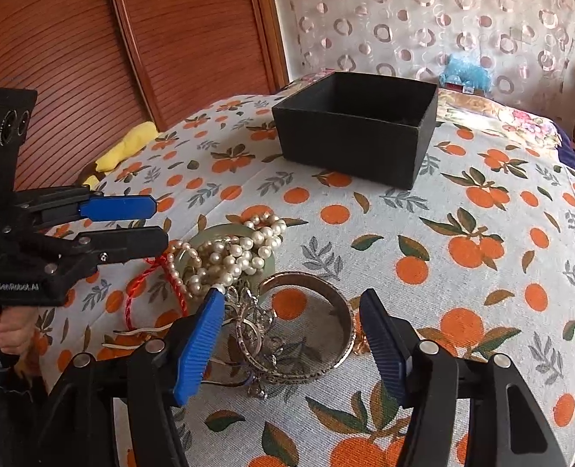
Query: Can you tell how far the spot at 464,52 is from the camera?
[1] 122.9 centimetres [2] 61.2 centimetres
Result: [1]
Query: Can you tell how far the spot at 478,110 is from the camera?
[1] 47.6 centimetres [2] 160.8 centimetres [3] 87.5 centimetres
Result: [3]
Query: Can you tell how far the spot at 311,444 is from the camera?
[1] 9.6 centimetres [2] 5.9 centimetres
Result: [1]
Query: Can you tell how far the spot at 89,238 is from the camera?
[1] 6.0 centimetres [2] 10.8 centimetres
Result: [2]
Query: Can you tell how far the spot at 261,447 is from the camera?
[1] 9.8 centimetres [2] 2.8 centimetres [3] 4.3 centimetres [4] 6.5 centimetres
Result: [1]
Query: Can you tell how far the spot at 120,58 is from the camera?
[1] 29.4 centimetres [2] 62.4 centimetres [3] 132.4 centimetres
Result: [2]
